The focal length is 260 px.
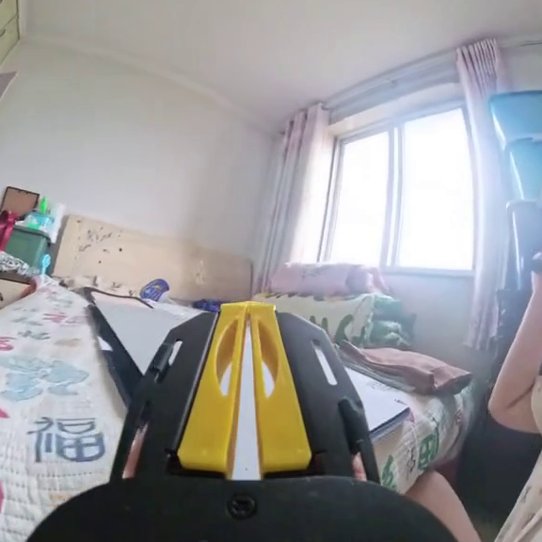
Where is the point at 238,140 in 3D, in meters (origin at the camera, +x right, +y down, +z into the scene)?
(-0.440, -1.882, 3.564)

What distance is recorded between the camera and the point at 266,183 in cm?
375.2

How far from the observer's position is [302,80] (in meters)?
2.865

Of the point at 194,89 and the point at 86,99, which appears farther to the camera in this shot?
the point at 194,89

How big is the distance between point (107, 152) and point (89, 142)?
0.853 feet

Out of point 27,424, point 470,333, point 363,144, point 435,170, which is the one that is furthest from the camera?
point 363,144

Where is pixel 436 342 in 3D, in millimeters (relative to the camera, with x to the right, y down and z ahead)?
(1258, 501, 1736)

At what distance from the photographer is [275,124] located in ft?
12.422

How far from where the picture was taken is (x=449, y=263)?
1961 millimetres

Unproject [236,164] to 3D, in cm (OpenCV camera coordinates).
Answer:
(-46.5, -151.1, 356.7)

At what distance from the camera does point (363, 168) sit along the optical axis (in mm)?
2922

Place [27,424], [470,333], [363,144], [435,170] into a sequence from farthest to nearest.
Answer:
[363,144]
[435,170]
[470,333]
[27,424]

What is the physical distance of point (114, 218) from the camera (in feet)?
8.817

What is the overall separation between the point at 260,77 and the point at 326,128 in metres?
1.078

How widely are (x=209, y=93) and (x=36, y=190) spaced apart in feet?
8.444

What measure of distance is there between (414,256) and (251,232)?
7.362 ft

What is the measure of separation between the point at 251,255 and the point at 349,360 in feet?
9.351

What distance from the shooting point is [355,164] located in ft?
9.980

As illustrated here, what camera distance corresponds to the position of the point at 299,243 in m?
2.958

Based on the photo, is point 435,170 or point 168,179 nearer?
point 435,170

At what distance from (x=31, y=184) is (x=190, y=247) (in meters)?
2.084

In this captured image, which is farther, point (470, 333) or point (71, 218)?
point (71, 218)

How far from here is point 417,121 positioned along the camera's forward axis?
2.409 m
